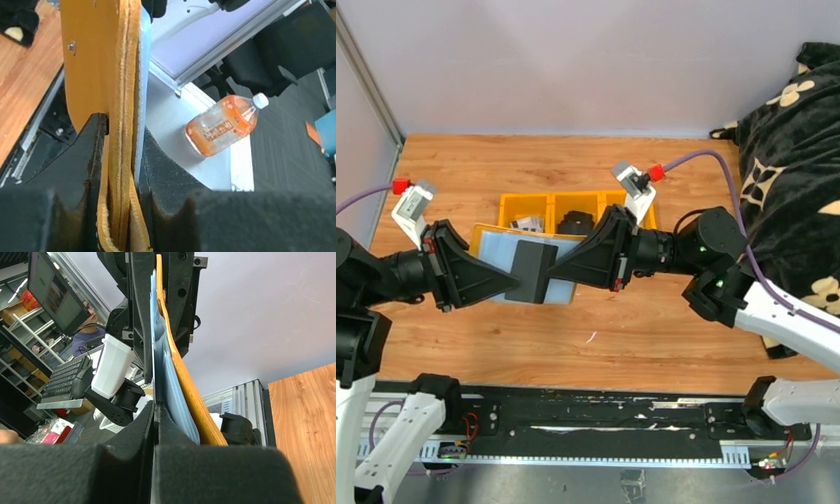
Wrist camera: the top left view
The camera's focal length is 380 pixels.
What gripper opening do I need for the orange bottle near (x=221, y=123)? 3.7 inches
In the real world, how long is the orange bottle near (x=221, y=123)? 7.9 inches
